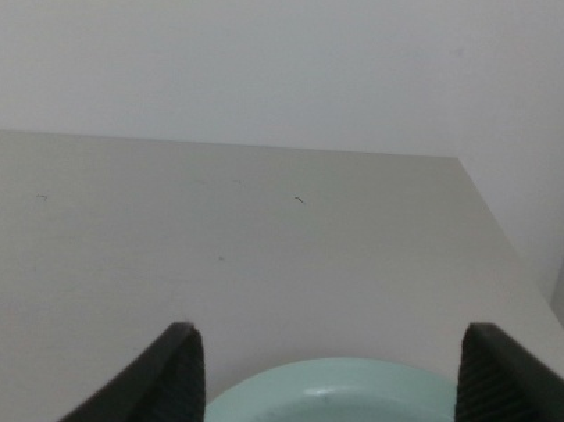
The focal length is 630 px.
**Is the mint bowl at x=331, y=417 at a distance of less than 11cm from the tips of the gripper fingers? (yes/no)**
no

